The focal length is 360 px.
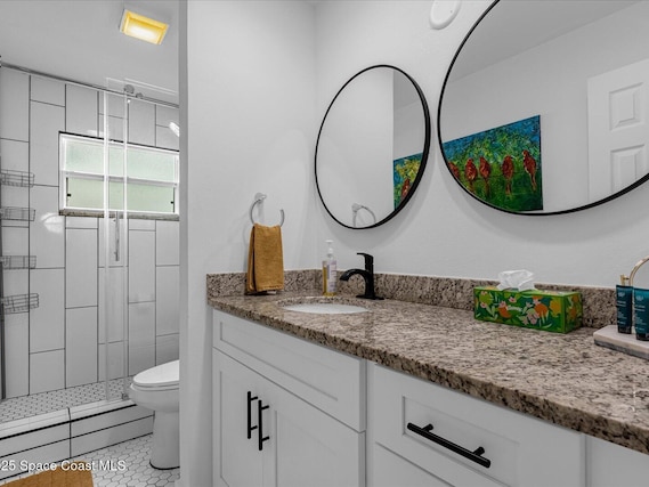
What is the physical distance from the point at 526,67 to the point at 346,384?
3.45 feet

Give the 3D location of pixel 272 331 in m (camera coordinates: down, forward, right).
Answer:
(0.27, 1.11, -0.16)

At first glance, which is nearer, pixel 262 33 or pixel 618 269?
pixel 618 269

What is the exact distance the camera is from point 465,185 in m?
1.21

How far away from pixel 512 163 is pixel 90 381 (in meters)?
3.19

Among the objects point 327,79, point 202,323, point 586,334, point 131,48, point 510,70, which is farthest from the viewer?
point 131,48

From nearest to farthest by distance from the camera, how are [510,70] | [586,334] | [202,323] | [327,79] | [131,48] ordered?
[586,334]
[510,70]
[202,323]
[327,79]
[131,48]

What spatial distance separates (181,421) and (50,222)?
199 centimetres

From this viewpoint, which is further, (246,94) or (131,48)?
(131,48)

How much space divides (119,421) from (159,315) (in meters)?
0.82

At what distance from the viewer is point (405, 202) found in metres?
1.42

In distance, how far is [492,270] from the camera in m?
1.15

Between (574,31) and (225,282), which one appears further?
(225,282)

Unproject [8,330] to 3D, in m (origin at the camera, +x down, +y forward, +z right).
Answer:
(0.60, 2.56, -2.17)

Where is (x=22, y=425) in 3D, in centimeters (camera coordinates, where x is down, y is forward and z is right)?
(100, 204, -165)

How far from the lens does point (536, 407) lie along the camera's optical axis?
1.58 ft

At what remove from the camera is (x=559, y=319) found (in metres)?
0.85

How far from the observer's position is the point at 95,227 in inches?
112

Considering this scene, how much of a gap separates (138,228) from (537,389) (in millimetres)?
2970

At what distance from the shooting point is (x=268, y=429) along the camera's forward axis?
3.60 ft

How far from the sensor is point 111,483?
1.80 meters

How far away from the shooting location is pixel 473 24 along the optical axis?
119cm

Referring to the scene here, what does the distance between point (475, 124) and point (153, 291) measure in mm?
2596
